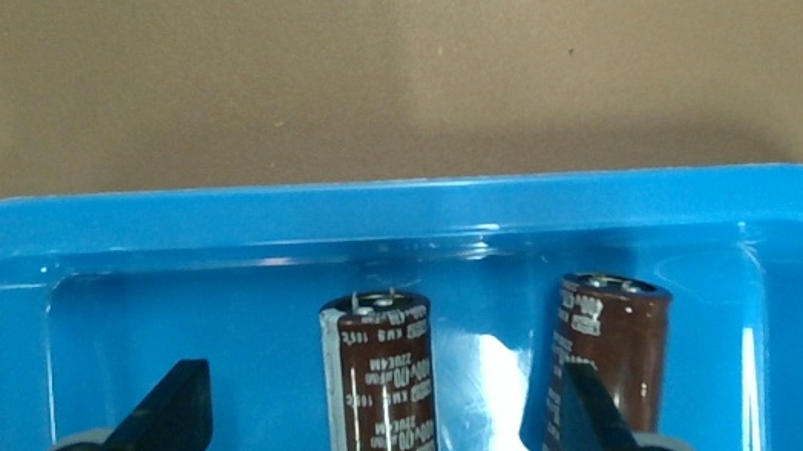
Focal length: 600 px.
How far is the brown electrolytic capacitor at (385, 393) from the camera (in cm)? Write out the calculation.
Physical size ~ 2.7 cm
Endpoints: (328, 397), (432, 390)
Apparent size = sqrt((432 - 328)**2 + (397 - 390)**2) = 104 px
Distance from the camera = focal length * physical size / apparent size = 600 * 2.7 / 104 = 15.6 cm
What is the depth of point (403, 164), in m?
0.178
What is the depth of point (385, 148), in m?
0.177
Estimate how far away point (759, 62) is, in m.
0.182
